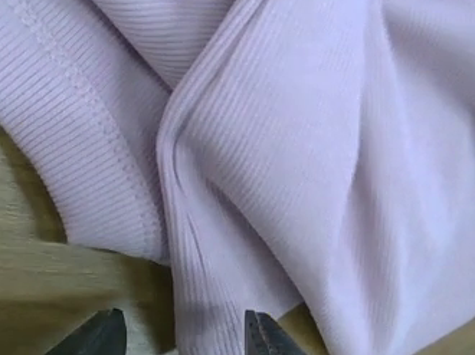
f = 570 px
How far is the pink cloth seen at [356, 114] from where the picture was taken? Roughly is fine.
15 cm.
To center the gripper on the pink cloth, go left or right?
Right.
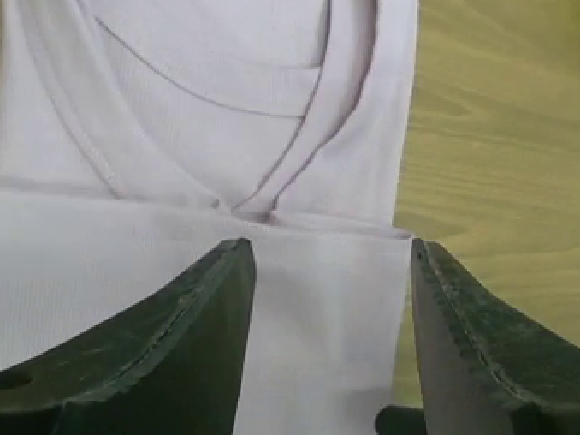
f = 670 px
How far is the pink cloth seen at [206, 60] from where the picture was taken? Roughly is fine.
31 cm.
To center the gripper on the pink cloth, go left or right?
Left.
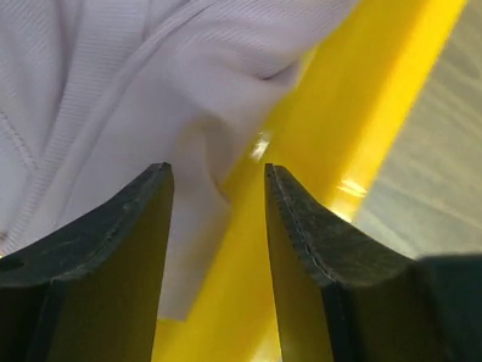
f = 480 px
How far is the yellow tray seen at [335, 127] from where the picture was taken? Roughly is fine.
15 cm.
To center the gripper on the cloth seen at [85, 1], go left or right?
Left.
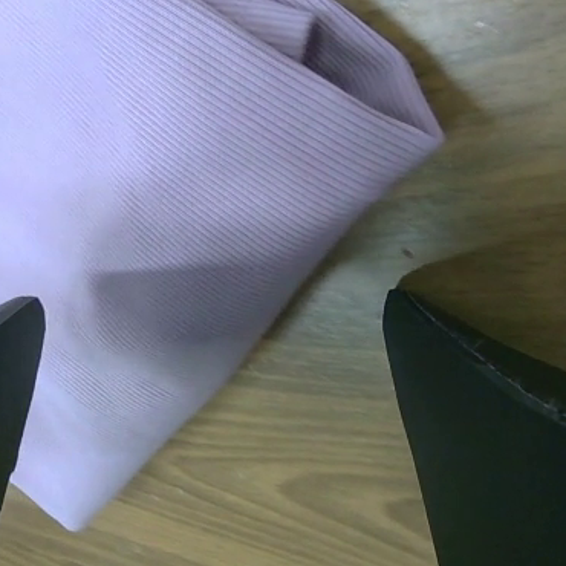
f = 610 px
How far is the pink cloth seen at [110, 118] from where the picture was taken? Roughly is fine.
15 cm.
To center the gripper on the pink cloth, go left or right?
Left.
